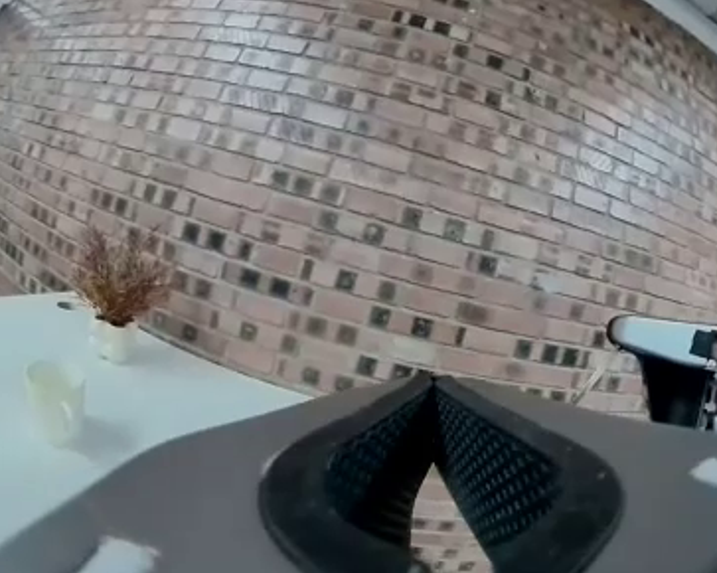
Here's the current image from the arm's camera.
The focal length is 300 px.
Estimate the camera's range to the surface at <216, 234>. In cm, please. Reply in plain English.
In camera coordinates, the surface at <216, 234> has a depth of 71.4 centimeters.
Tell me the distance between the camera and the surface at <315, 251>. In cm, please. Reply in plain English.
From where the picture was taken, the surface at <315, 251> is about 69.1 centimeters away.
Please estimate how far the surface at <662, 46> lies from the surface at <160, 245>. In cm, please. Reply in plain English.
The actual distance between the surface at <662, 46> and the surface at <160, 245> is close to 177.8 centimeters.
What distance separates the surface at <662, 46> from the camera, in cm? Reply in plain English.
The camera is separated from the surface at <662, 46> by 50.2 centimeters.
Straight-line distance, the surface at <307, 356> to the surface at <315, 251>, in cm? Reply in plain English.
Measured in 3D, the distance from the surface at <307, 356> to the surface at <315, 251> is 24.5 centimeters.
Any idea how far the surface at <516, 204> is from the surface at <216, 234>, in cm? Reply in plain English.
The surface at <216, 234> lies at a distance from the surface at <516, 204> of about 73.5 centimeters.
